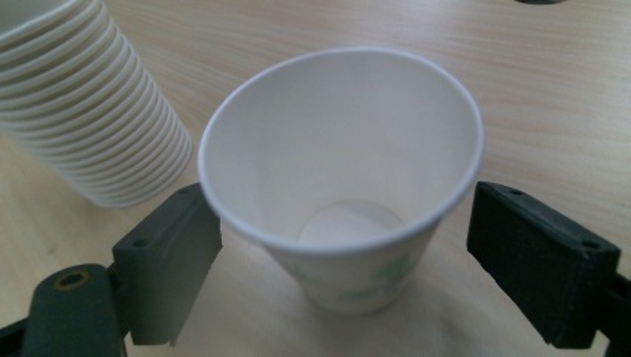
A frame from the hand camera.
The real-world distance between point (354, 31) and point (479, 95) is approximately 123 mm.
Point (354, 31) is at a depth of 270 mm.
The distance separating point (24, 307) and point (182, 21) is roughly 301 mm.
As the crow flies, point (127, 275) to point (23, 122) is 124 mm.
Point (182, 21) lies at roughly 349 mm from the camera.
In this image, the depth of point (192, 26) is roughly 336 mm.
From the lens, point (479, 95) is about 196 mm away.
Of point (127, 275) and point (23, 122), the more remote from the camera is point (23, 122).
